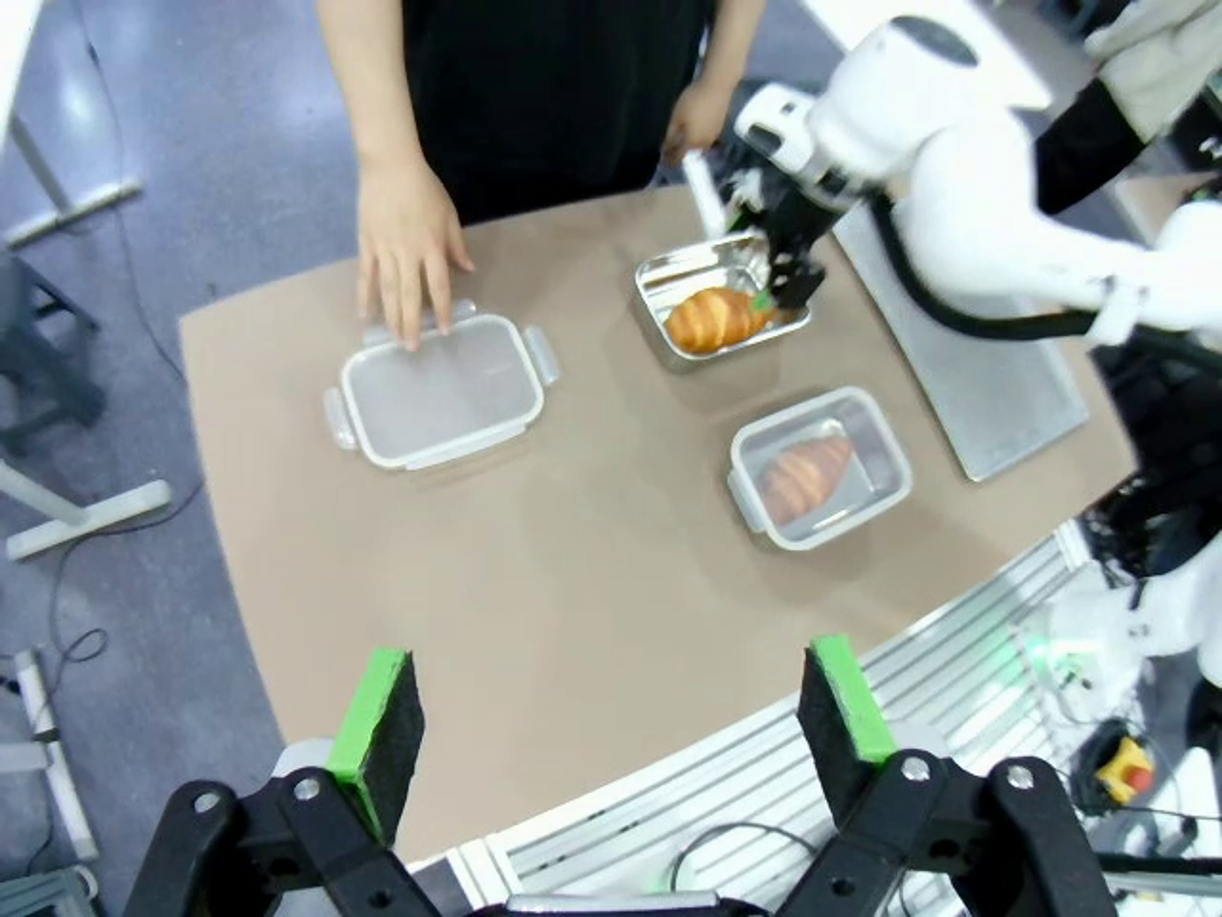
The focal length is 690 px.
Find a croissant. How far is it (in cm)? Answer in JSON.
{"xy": [715, 319], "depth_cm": 71.3}
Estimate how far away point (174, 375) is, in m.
1.457
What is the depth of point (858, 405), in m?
0.714
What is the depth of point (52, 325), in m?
1.394
